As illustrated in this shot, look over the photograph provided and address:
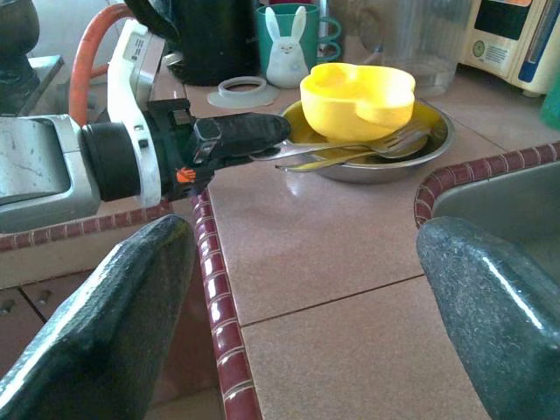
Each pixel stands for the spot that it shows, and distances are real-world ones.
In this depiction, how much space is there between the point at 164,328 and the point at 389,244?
0.198 meters

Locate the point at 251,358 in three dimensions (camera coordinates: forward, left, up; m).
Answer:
(0.188, 0.015, -0.082)

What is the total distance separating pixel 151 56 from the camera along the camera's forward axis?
0.730 feet

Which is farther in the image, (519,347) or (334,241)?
(334,241)

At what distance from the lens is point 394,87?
33.7cm

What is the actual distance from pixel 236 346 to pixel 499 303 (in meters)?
0.156

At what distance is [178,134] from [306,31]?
293mm

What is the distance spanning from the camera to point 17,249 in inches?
16.91

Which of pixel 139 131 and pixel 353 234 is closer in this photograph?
pixel 139 131

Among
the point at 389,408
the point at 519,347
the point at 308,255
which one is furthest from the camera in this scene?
the point at 308,255

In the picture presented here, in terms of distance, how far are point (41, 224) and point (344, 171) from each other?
21.1 centimetres

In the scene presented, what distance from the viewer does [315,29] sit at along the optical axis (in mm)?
439

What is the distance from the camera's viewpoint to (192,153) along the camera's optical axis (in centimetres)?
21.0

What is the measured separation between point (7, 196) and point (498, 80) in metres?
0.537

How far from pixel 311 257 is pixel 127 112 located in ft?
0.488

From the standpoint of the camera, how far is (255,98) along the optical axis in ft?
1.474

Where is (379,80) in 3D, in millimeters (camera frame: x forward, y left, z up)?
(354, -101, 128)

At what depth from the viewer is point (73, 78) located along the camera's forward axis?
0.369 metres

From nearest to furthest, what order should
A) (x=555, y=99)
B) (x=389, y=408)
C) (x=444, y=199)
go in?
(x=389, y=408) < (x=444, y=199) < (x=555, y=99)

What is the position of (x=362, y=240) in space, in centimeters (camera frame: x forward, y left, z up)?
(25.1, -6.0, -2.4)

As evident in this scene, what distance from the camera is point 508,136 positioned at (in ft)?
1.154

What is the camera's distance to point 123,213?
45.7cm

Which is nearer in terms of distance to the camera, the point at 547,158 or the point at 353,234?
the point at 353,234
